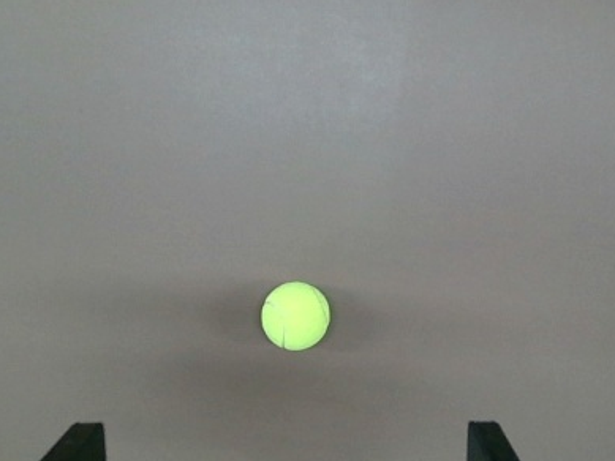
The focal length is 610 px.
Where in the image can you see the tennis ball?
[293,314]

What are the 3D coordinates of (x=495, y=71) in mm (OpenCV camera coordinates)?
(170, -144, 542)

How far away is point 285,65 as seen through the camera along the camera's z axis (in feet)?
1.786

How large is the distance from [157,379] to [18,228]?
19.2 cm

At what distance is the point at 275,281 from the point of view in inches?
22.79

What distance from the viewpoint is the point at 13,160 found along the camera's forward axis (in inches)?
22.13

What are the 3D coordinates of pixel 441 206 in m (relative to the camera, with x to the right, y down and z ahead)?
(0.124, -0.023, 0.561)

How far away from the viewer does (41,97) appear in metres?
0.553

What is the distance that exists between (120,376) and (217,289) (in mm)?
128

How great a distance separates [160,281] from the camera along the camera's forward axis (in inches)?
22.88

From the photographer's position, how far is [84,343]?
59.3 cm

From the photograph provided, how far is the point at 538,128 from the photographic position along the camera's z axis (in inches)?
21.54

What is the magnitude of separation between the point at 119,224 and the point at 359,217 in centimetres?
22.2

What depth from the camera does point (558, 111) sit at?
54.4 centimetres

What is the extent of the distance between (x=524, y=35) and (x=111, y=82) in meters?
0.374
